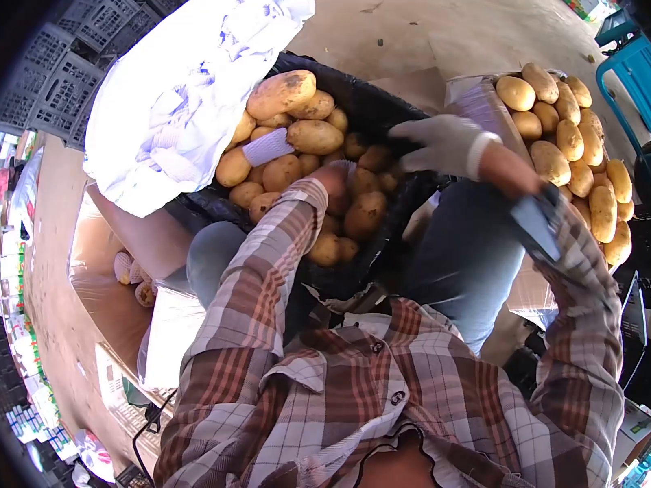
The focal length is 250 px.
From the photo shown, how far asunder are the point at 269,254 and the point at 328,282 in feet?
0.477

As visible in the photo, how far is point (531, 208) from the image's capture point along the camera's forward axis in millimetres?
167

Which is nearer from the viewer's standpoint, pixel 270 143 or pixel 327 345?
pixel 327 345

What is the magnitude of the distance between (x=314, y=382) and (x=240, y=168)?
436 mm

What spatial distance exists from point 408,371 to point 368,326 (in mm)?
89

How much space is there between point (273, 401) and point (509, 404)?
0.655 ft

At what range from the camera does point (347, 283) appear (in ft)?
1.291

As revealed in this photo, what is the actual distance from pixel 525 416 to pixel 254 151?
0.563 m

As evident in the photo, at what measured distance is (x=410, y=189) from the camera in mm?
376

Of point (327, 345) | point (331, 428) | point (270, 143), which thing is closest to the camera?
point (331, 428)

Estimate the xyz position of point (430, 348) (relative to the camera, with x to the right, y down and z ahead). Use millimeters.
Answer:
(110, 111, 232)

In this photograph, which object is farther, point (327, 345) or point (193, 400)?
point (327, 345)

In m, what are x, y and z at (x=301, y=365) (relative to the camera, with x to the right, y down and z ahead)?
(-0.024, 0.109, 0.206)

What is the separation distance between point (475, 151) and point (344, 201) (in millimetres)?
324

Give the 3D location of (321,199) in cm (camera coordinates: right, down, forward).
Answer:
(-0.7, -6.4, 35.8)

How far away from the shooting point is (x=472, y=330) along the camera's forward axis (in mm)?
311

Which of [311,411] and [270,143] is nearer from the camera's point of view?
[311,411]

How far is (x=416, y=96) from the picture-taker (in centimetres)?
65.7

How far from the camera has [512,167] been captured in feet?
0.603

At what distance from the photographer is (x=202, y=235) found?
365mm

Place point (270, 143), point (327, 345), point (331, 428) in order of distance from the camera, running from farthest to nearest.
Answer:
point (270, 143)
point (327, 345)
point (331, 428)

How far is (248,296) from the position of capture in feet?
0.768

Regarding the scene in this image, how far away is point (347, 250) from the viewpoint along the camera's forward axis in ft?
1.462
